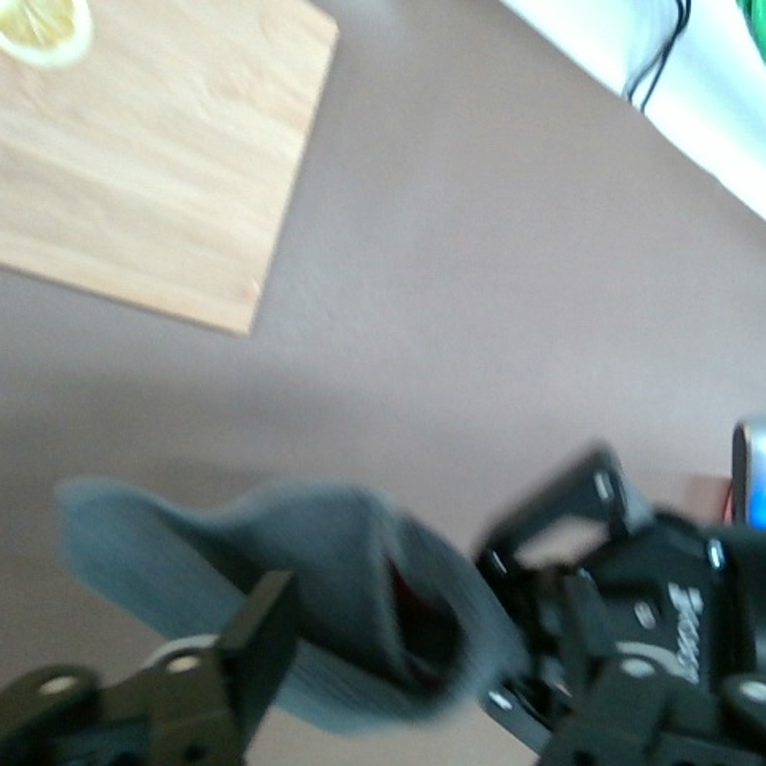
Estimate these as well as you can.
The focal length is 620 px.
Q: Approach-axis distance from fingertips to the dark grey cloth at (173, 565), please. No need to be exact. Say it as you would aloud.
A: Two centimetres
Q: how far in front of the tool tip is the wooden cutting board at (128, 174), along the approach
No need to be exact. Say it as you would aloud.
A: Twenty-four centimetres
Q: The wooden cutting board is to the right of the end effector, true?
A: No
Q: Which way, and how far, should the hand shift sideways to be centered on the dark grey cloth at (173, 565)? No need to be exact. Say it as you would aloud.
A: Left eight centimetres
